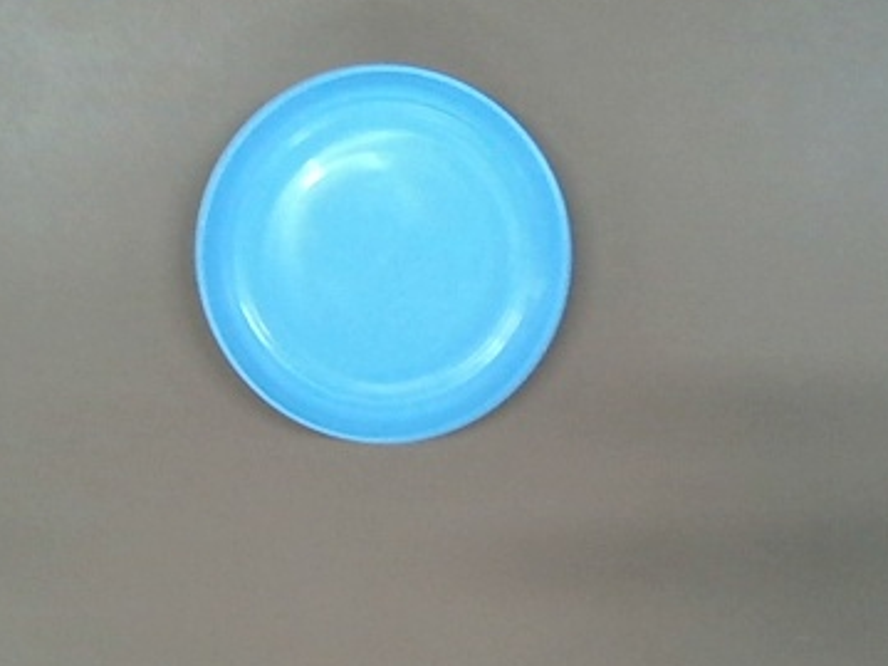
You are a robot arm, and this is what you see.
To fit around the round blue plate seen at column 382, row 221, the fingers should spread 0.201m.
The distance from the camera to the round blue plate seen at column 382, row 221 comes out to 0.524m.
